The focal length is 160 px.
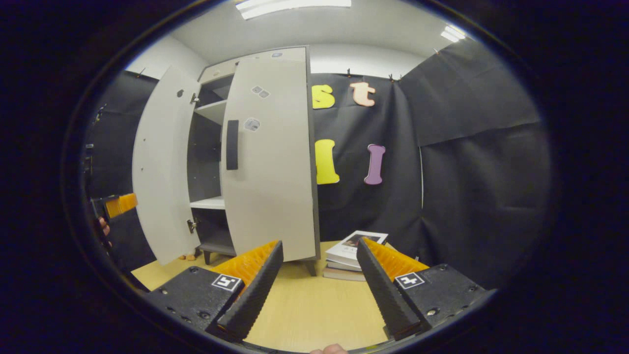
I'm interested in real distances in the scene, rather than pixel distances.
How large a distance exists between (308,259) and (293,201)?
0.266 m

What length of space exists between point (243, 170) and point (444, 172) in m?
1.032

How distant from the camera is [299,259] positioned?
50.6 cm

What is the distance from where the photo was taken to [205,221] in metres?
0.538

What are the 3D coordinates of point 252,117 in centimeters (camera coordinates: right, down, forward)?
(-20.2, -23.2, 44.1)

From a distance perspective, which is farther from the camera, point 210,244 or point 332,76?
point 332,76

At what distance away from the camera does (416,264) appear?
8.3 cm

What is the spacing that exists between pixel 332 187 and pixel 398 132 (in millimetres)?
634

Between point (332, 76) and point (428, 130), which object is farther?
point (332, 76)

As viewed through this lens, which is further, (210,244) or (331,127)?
(331,127)

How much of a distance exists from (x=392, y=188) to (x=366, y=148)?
13.85 inches

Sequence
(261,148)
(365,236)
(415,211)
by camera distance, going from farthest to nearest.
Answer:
(415,211)
(365,236)
(261,148)

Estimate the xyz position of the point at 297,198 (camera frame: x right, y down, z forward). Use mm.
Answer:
(-54, 62, 476)

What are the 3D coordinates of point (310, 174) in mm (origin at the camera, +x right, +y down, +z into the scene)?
(-13, -20, 477)

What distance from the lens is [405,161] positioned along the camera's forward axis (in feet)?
3.082

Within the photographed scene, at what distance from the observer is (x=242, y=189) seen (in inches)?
17.83

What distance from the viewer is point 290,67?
44.4cm

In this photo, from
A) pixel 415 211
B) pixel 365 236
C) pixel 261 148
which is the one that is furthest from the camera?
pixel 415 211

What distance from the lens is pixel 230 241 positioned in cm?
55.6

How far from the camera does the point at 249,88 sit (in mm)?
435

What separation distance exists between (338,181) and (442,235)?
0.817 metres

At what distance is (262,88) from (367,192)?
887mm

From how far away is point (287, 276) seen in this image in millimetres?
561
